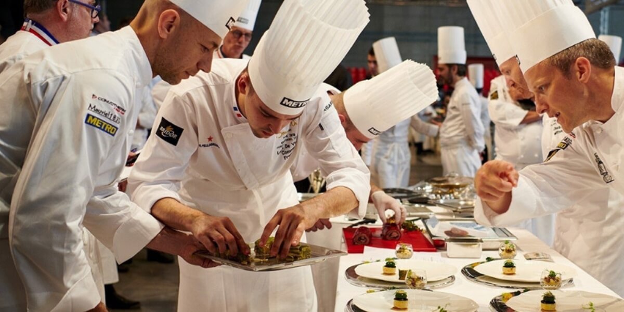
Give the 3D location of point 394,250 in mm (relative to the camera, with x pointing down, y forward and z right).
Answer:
(340, 2535, 299)

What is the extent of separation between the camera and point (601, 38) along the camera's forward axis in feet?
20.6

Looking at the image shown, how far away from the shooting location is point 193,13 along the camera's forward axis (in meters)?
1.67

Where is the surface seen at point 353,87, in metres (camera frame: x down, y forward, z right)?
(-0.28, 2.86, 0.17)

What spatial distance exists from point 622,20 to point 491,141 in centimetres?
660

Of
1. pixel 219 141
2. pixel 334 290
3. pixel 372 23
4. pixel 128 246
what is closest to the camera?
pixel 128 246

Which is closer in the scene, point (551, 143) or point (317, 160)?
point (317, 160)

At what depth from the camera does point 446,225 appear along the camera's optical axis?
2.68 m

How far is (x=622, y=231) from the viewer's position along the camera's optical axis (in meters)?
2.46

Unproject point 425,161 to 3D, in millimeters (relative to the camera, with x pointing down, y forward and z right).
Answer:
(97, 12477, 2015)

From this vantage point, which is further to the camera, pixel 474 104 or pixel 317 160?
pixel 474 104

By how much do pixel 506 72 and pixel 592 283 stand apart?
0.83 meters

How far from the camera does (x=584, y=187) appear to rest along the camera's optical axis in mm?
2418

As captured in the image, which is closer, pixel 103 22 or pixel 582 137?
pixel 582 137

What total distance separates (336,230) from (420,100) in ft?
2.39

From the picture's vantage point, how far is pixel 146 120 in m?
5.28

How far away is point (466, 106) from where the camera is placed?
6.50 m

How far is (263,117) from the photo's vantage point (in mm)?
1986

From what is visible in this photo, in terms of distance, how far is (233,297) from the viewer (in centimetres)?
217

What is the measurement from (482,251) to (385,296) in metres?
0.87

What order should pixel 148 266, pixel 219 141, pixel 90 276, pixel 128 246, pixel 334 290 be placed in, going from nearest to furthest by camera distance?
1. pixel 90 276
2. pixel 128 246
3. pixel 219 141
4. pixel 334 290
5. pixel 148 266

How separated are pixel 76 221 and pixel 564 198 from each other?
1.69 metres

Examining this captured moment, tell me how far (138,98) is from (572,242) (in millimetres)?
1752
